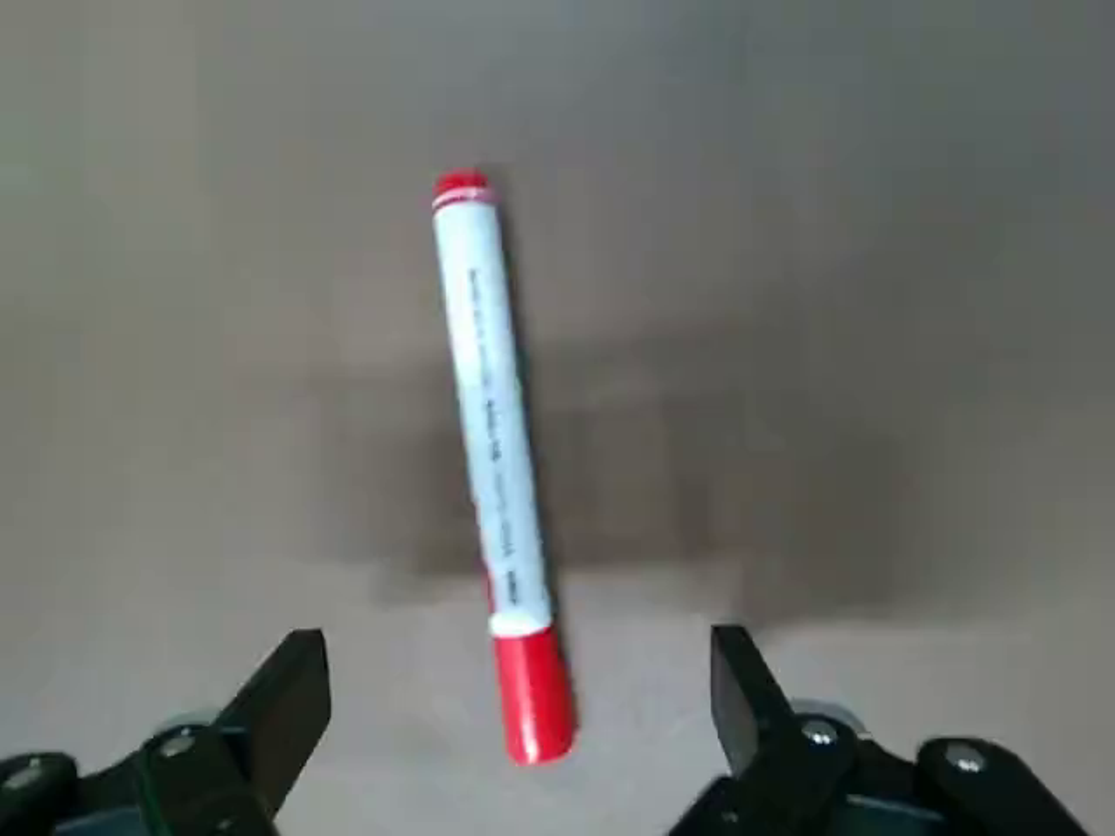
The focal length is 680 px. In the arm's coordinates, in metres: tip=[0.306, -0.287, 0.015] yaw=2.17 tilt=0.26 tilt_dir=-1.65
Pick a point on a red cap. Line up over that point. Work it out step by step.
Red cap: at (532, 699)
Spot straight below the gripper: (524, 655)
Error right in the image ≈ 0.002 m
Error up in the image ≈ -0.010 m
Image right, in the arm's axes = (cos(yaw), sin(yaw)) = (cos(2.17), sin(2.17)) = (-0.564, 0.826)
Image up, in the arm's axes = (-sin(yaw), cos(yaw)) = (-0.826, -0.564)
Move = error right × image right + error up × image up = 0.002 × (-0.564, 0.826) + (-0.010) × (-0.826, -0.564) = (0.007, 0.007) m
New position = tip + move = (0.306, -0.287) + (0.007, 0.007) = (0.313, -0.280) m
Distance to move = √(0.007² + 0.007²) = 0.010 m
Lined up already (within 0.02 m)? 0.010 < 0.02, so yes
